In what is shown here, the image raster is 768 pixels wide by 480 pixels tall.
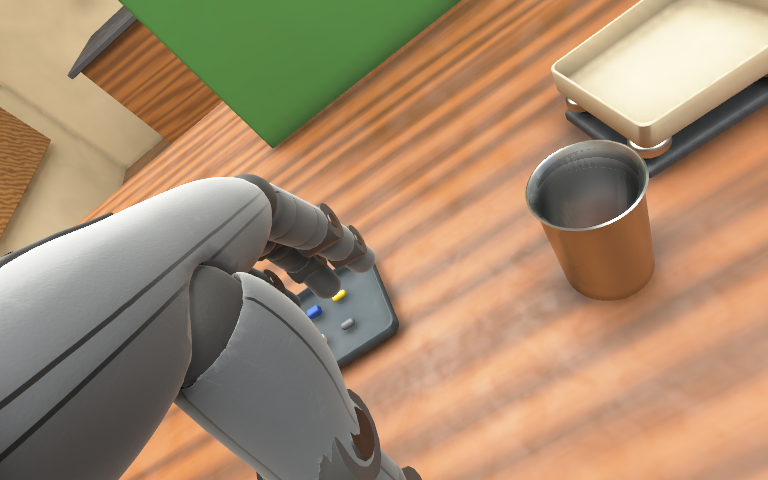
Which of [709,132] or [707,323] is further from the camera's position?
[709,132]

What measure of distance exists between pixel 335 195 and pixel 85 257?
0.526m

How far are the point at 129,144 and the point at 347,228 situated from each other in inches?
166.17

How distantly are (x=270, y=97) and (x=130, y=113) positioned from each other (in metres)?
3.524

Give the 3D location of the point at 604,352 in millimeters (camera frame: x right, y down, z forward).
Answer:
(163, 83, 312)

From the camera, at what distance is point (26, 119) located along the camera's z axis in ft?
10.356

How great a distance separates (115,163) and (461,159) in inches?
162.77

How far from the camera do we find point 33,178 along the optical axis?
9.476 ft

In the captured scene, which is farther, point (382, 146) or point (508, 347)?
point (382, 146)

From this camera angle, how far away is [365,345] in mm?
410

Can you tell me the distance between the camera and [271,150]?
2.503 ft

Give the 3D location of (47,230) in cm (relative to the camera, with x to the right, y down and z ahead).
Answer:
(-217.9, -6.2, 273.7)

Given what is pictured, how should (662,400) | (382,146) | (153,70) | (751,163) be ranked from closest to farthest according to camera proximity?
(662,400) < (751,163) < (382,146) < (153,70)

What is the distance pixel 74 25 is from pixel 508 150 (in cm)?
378.0

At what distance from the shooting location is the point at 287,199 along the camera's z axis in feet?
0.473

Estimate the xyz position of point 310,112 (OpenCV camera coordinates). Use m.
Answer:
(-0.129, -0.223, 0.739)

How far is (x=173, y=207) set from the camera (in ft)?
0.301

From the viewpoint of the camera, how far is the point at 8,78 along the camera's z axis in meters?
3.127

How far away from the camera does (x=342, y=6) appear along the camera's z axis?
644mm

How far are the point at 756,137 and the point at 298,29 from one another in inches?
22.85

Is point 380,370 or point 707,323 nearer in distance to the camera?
point 707,323

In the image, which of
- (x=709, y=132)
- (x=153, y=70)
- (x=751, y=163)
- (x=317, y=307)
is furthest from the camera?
(x=153, y=70)

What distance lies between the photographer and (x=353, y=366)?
1.383 ft
